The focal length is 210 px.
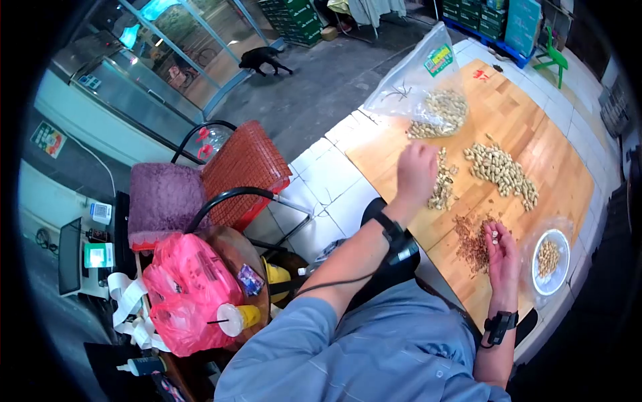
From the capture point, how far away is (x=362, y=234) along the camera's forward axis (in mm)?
397

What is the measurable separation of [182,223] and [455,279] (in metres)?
1.048

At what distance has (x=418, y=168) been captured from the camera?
380 millimetres

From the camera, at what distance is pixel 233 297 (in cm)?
55.0

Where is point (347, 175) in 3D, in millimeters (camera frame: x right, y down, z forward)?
(89, -149, 1248)

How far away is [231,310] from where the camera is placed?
0.474 meters

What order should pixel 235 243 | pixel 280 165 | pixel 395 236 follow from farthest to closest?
pixel 280 165, pixel 235 243, pixel 395 236

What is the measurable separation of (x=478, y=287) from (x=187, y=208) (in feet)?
3.854

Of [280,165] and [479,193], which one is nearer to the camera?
[479,193]

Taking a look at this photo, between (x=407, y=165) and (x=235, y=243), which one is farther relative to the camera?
(x=235, y=243)

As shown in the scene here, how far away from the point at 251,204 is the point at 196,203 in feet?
1.119

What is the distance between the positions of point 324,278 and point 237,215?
678 millimetres

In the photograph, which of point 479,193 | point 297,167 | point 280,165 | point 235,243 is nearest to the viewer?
point 479,193

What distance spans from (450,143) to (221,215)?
1.007m

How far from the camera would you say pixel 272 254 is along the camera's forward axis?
1255 millimetres

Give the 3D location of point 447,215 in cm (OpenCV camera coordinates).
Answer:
(31.0, 4.2, 49.5)

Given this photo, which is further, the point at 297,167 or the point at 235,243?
the point at 297,167

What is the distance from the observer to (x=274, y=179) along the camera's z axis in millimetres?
841

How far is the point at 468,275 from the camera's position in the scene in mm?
433

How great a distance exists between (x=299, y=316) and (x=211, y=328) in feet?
1.501

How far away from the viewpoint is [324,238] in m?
1.226

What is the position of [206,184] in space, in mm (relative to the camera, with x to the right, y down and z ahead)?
(-733, -86, 1026)

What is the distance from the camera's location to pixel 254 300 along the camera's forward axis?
59.8cm
